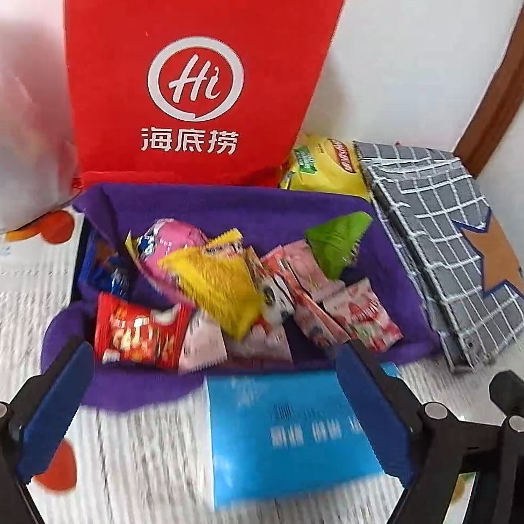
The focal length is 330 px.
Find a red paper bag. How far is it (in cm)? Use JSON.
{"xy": [195, 59], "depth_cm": 24.4}
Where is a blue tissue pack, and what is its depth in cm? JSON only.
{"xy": [288, 435], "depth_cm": 18.1}
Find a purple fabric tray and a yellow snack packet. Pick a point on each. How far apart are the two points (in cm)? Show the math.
Purple fabric tray: pixel (270, 217), depth ≈ 37.2 cm
Yellow snack packet: pixel (213, 275), depth ≈ 23.1 cm
Offset in the image plane ≈ 8.5 cm
Depth offset = 37.2 − 23.1 = 14.1 cm
Total distance = √(offset in the image plane² + depth offset²) = √(8.5² + 14.1²) = 16.5 cm
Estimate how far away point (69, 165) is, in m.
0.345
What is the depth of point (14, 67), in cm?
28.4
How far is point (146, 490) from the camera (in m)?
0.192
